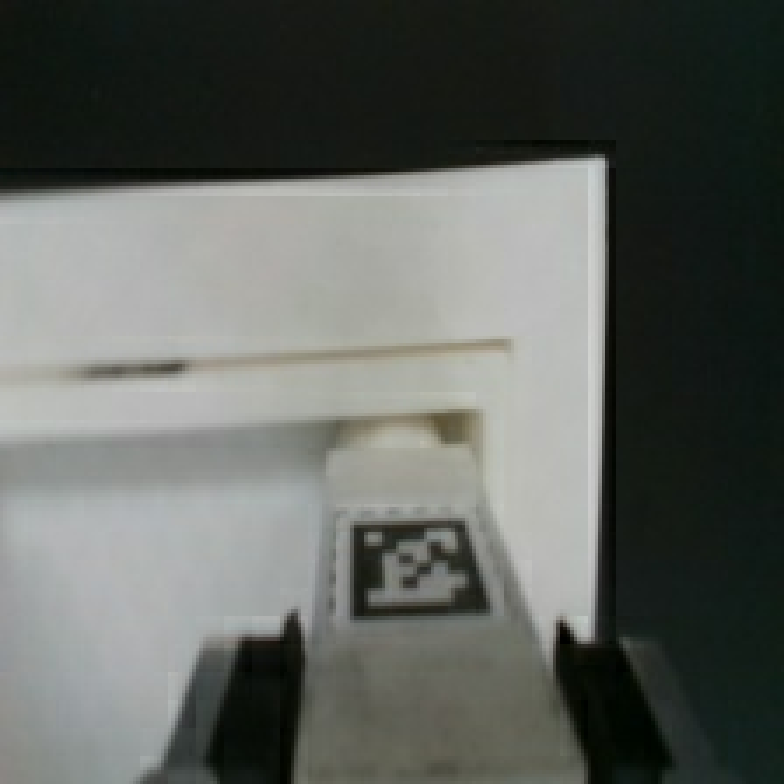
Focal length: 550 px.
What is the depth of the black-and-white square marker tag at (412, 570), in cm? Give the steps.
True size ≈ 1.8 cm
Endpoints: (355, 570), (477, 570)
Size in the image = 477 − 355 = 122 px
Depth = focal length × true size ÷ size in the image = 550 × 1.8 ÷ 122 = 8.1 cm
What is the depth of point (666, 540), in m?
0.159
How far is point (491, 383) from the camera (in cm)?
12.1
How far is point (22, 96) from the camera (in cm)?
13.2
